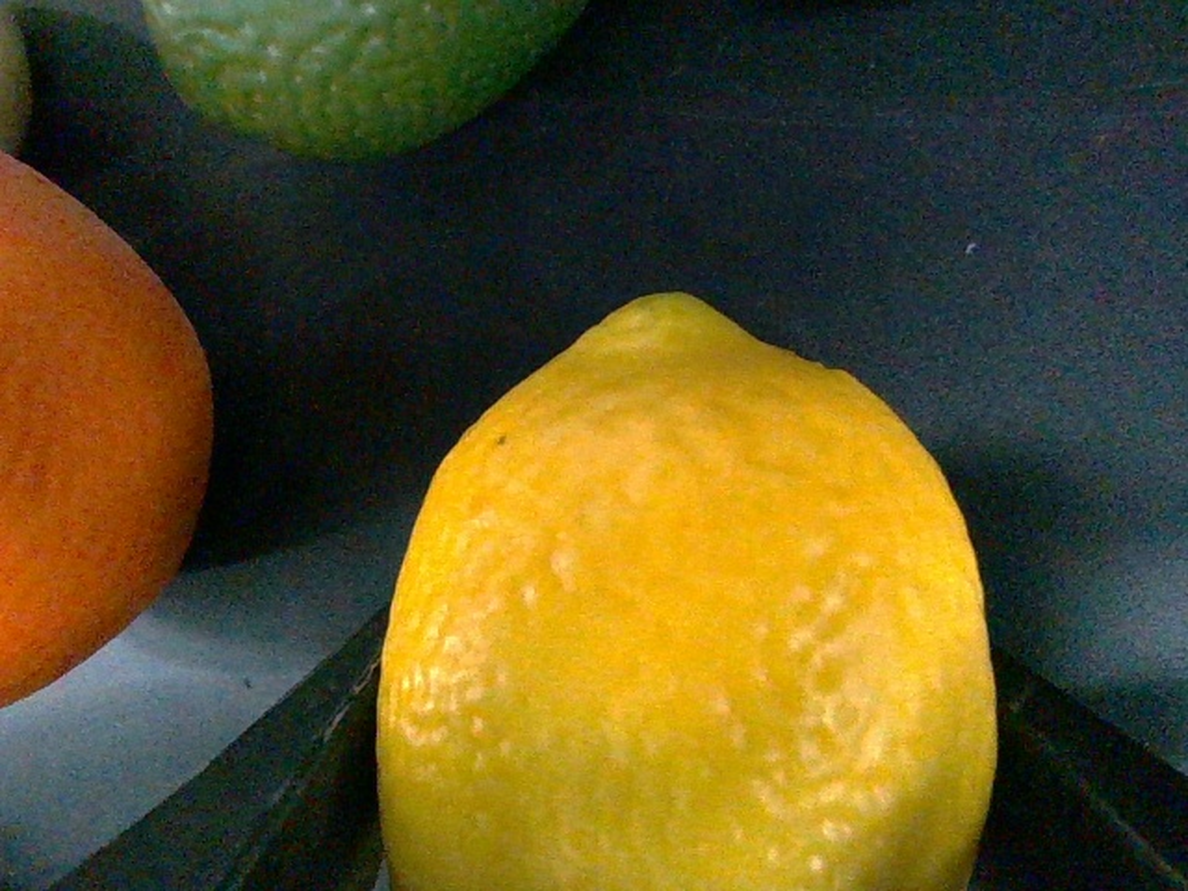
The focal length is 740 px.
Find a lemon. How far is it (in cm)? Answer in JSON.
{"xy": [689, 632], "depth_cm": 6.1}
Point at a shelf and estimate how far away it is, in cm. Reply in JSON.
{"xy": [1042, 279], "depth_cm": 10.5}
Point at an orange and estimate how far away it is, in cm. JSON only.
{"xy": [75, 429], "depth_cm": 9.7}
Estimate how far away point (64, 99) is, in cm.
15.4
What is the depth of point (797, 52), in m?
0.116
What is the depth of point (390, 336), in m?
0.134
